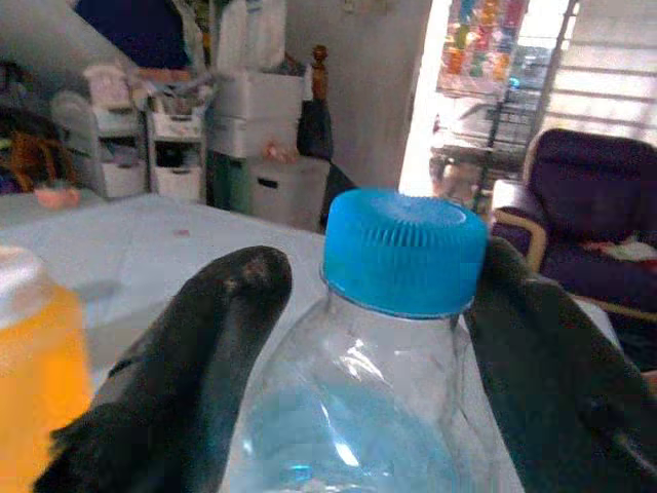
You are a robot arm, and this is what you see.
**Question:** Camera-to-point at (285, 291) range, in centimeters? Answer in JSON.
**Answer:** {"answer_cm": 9.1}

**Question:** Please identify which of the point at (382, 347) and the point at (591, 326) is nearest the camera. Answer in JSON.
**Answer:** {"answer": "point at (591, 326)"}

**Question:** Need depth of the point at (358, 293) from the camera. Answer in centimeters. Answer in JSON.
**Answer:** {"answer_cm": 8.1}

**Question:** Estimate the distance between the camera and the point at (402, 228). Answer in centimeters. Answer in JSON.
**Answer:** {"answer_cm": 7.6}

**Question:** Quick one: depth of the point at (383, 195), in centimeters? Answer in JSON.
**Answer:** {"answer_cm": 9.1}

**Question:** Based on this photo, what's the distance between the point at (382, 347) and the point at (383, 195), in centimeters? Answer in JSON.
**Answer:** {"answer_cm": 3.3}

